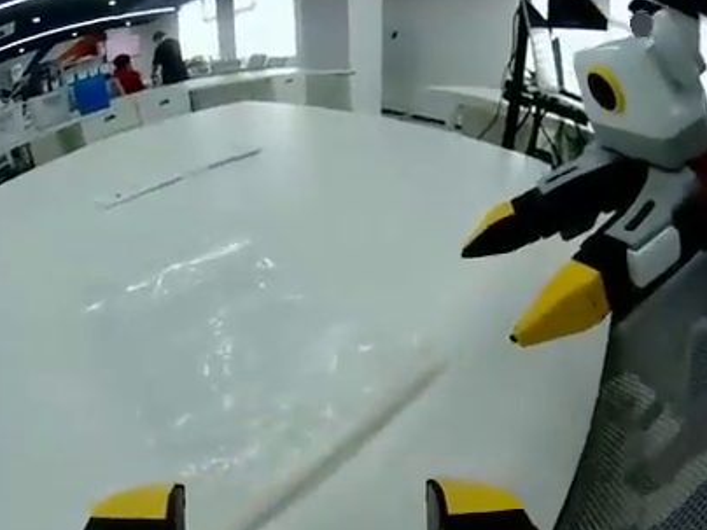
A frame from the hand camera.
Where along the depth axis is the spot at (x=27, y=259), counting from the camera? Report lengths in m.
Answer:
0.325 m
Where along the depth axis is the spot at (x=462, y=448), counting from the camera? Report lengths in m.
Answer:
0.183 m
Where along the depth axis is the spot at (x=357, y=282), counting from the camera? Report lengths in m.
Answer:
0.308 m
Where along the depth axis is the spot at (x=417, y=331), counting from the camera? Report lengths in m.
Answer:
0.263 m
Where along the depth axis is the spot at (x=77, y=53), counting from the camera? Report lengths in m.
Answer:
4.050 m
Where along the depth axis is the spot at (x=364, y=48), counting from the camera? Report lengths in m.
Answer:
3.611 m
